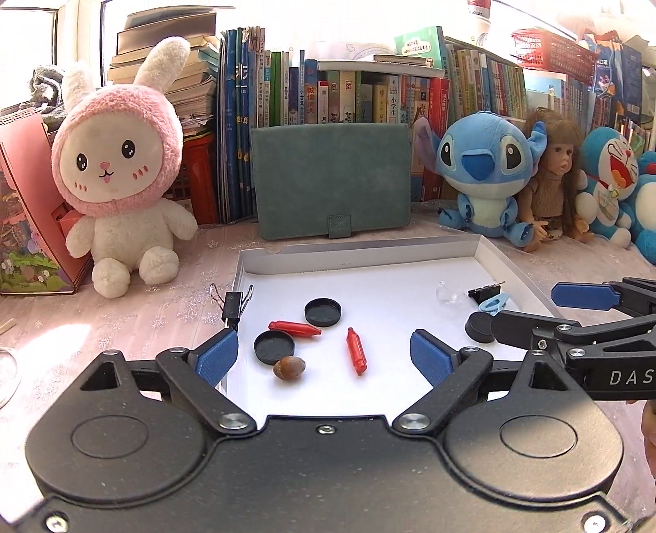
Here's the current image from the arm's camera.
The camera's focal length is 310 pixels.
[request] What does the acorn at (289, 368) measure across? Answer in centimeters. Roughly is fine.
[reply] Approximately 2 cm.
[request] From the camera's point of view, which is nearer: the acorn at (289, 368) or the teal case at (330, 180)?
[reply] The closer one is the acorn.
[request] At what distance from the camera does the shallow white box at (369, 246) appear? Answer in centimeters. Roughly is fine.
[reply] It's about 34 cm away.
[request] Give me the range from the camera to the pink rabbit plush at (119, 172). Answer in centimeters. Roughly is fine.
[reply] It's roughly 25 cm from the lens.
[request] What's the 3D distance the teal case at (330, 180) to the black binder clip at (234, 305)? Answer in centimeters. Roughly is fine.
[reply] About 22 cm apart.
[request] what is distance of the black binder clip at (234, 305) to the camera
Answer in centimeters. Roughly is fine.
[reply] I'd estimate 24 cm.
